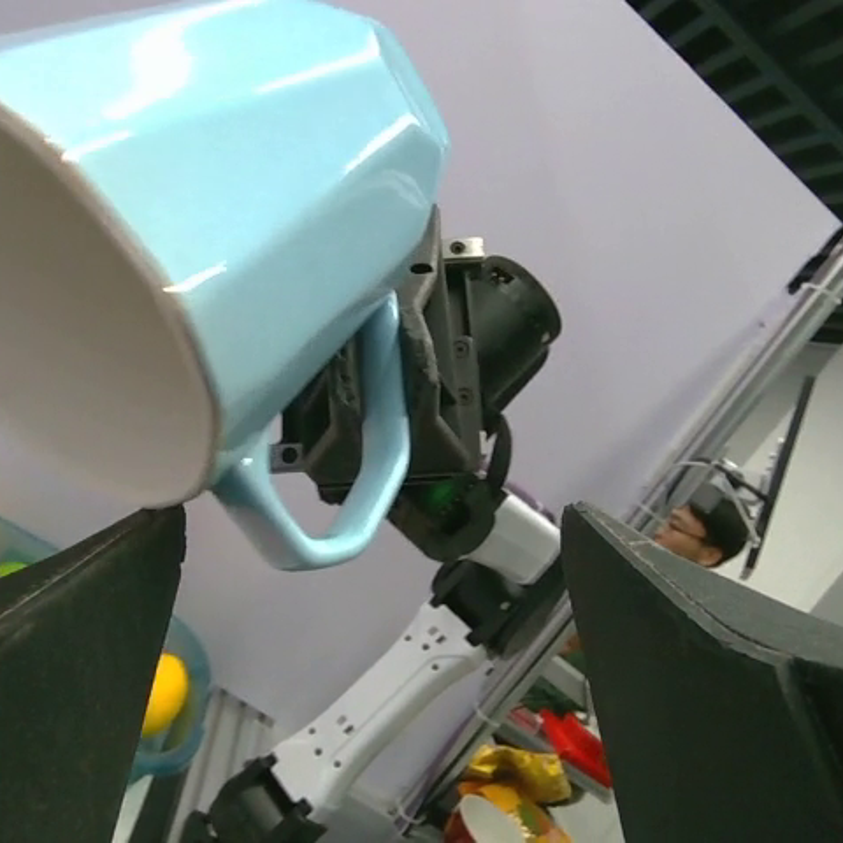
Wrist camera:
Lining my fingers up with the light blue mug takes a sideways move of 3 centimetres left.
